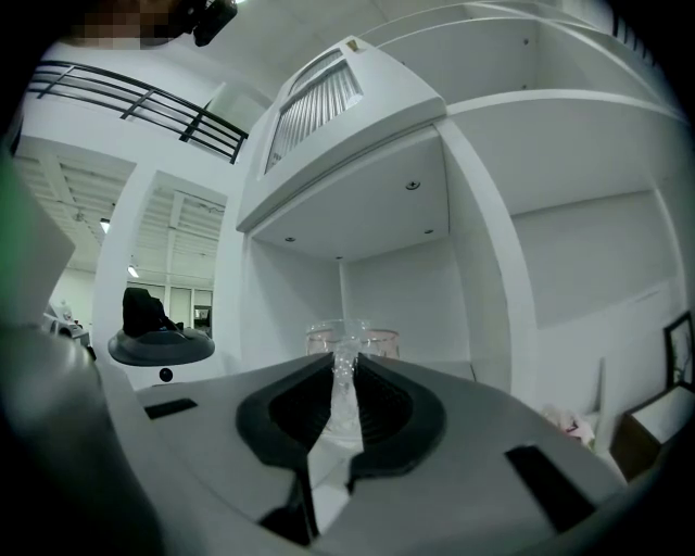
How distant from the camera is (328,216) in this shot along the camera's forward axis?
20.0 centimetres

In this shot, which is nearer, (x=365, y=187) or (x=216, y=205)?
(x=365, y=187)

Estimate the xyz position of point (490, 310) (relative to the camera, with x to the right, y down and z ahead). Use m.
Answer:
(0.103, 0.026, 0.097)

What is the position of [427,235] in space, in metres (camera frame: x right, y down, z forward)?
(0.138, -0.071, 0.270)

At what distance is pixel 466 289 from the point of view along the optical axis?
209mm

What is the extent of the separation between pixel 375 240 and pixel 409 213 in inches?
3.56

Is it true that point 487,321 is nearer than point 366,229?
Yes

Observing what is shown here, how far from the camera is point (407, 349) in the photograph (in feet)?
0.971

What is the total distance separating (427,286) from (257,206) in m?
0.308

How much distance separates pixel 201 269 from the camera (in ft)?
10.602

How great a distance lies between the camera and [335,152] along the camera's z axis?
0.129 m

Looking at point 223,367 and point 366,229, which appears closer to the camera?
point 366,229

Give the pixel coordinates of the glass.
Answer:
(350, 340)

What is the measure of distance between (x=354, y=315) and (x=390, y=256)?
15.6 cm

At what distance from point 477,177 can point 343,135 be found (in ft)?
0.376

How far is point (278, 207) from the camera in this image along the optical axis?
18.7 cm

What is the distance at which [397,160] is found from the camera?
0.120 m

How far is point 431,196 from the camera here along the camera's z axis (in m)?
0.164
